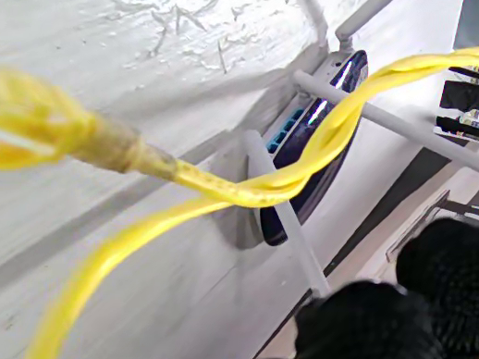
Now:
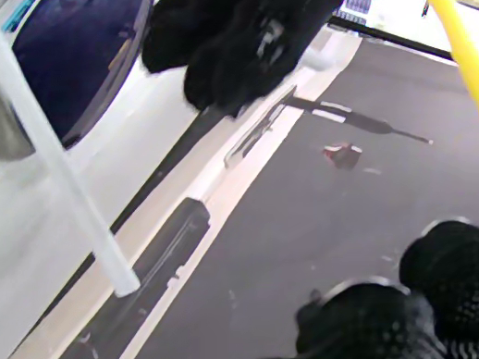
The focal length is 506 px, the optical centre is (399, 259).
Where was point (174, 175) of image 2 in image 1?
[344, 265]
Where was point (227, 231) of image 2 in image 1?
hidden
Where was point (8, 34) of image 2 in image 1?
[271, 152]
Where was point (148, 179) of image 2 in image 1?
[325, 269]
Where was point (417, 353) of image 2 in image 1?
on the gripper
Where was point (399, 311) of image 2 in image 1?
on the gripper
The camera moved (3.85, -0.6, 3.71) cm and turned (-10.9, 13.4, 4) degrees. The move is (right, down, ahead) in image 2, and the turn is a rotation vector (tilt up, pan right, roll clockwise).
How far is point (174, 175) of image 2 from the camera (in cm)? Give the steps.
Match in image 1: (344, 265)
Lens distortion: small
Corrected for the turn = (344, 265) rotated by (10.9, -13.4, -4) degrees = (214, 174)
Disparity in x = 214 - 174 = 40 px
Pixels from centre = 214 - 399 = -185 px
Depth = (focal length * move right - pixels from centre * move ahead) / disparity = (506 * 3.85 - (-185) * 3.71) / 40 = (1948.1 - (-686.35)) / 40 = 2634.45 / 40 = 65.9 cm
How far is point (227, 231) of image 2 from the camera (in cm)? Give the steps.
Match in image 1: hidden, so can't triangulate
Depth: about 63.5 cm
